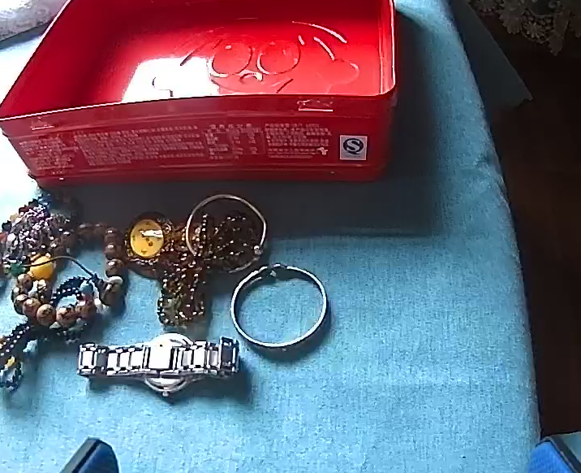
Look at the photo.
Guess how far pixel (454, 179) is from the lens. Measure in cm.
Estimated at 29.2 centimeters.
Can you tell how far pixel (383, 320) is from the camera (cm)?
The camera is 24.6 centimeters from pixel (383, 320).
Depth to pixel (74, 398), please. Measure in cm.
Close to 23.6 centimeters.
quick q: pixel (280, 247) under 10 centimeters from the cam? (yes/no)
No
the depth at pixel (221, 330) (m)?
0.251 meters or so.
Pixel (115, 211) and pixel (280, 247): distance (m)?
~0.111 meters
